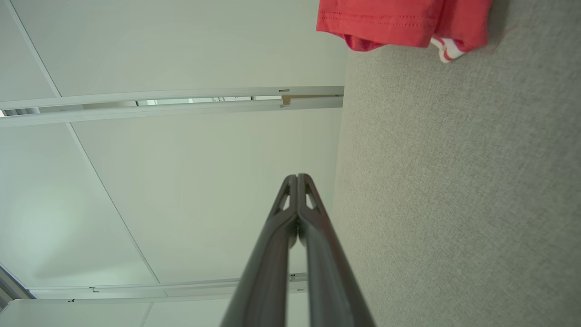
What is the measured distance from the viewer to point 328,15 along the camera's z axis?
21.7cm

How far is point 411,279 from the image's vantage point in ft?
0.783

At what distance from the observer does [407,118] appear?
224 mm

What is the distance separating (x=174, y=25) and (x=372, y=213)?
652 mm

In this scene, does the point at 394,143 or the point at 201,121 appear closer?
the point at 394,143

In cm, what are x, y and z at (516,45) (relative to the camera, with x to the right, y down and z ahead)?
(12.9, -6.7, 12.1)

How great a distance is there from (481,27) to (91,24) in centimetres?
81.5

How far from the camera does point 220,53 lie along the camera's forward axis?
0.616 meters

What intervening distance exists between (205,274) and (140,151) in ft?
2.134

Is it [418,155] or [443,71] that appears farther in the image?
[418,155]

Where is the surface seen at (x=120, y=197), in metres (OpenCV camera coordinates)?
(-0.630, 0.129, 0.817)

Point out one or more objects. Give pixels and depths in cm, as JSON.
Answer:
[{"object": "garment", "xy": [390, 21], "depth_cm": 14.9}]

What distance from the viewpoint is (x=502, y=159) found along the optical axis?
136 mm

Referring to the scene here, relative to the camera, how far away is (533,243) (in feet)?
0.409

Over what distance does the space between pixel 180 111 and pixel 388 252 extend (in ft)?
2.178

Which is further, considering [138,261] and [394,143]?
[138,261]

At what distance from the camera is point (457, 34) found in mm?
135

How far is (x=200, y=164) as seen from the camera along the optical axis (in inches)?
30.37
